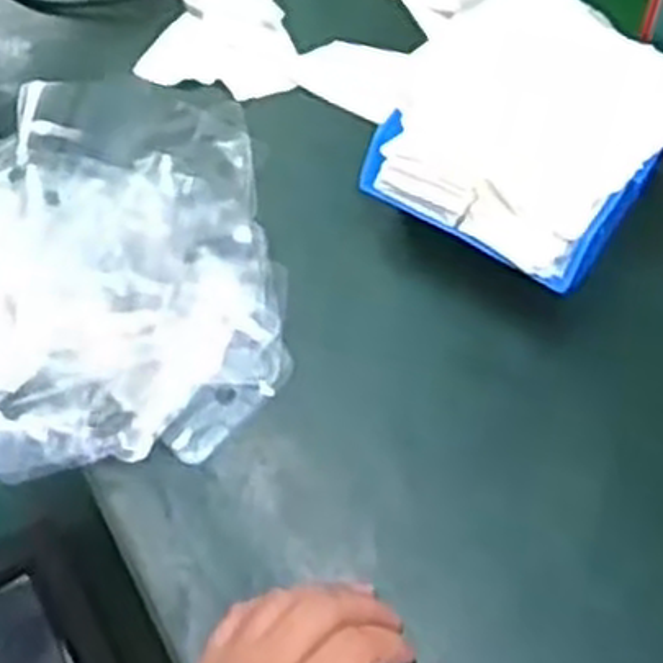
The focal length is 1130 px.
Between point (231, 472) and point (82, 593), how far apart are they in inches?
10.06

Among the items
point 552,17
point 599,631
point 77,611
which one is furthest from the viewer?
point 77,611

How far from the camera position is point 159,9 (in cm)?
71.2

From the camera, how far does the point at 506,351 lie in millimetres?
574

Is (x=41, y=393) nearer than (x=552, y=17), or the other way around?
(x=41, y=393)

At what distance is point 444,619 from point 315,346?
0.161 metres

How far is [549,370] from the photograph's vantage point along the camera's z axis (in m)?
0.562

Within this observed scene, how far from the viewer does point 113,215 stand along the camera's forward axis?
0.588 m

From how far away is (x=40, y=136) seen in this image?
1.976 feet

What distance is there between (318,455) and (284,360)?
0.050m

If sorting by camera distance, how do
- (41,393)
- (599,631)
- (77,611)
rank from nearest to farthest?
(599,631) → (41,393) → (77,611)

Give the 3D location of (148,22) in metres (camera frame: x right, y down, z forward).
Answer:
(-0.116, -0.195, 0.709)

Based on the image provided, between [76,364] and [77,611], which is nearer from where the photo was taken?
[76,364]

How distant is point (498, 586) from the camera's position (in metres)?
0.516

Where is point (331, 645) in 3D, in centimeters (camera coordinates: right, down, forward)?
(0.0, 12.4, 45.8)

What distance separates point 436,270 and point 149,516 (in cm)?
19.8

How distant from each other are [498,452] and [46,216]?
0.259 metres

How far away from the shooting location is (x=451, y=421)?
0.565 meters

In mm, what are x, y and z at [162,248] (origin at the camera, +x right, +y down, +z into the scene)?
(-87, -43, 583)

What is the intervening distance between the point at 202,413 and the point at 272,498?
0.178 feet

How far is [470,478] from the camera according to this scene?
546mm

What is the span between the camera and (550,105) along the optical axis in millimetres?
602
